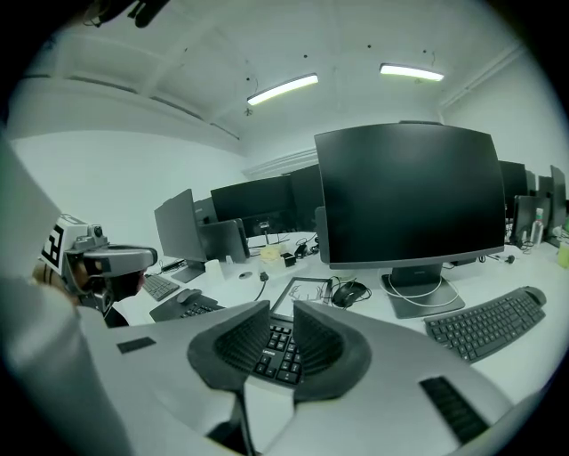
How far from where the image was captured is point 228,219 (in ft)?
2.78

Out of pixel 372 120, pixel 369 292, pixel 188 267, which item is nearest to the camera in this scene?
pixel 369 292

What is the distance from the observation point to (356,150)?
0.25 meters

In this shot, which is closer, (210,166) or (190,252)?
(190,252)

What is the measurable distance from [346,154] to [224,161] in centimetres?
315.1

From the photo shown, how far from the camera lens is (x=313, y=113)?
8.200 ft

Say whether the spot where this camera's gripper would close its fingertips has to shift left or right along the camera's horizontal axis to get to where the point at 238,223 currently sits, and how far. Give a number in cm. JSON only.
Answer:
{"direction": "left", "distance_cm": 23.3}

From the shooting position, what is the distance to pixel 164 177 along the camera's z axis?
1519mm

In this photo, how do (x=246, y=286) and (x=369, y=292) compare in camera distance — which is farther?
(x=246, y=286)

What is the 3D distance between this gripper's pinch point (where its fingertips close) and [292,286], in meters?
0.37

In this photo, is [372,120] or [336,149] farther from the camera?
[372,120]

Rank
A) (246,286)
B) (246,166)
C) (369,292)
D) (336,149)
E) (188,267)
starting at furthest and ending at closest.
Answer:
1. (246,166)
2. (188,267)
3. (246,286)
4. (369,292)
5. (336,149)

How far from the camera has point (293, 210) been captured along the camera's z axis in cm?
89.1

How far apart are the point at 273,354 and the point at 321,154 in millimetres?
440

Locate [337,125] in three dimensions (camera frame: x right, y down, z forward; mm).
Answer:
(1188, -2394, 2431)

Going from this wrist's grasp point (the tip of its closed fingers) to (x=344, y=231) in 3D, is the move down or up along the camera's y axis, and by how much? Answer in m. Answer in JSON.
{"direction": "up", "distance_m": 0.055}

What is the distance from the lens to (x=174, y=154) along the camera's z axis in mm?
1651

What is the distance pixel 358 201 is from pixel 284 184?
2.139 ft

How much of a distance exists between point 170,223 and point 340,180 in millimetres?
820

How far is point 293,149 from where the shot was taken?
2.88 metres

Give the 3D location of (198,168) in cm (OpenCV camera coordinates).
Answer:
(-156.8, -115.6, 208.3)

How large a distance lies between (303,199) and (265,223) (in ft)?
1.00

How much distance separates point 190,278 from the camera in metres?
0.62

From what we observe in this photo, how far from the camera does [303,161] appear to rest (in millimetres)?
2984

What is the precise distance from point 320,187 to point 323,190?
0.41 m

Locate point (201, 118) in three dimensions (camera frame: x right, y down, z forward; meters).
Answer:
(-1.769, -2.408, 2.085)

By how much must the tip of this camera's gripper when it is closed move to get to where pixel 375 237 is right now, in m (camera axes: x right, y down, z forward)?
(0.201, -0.042, 0.147)
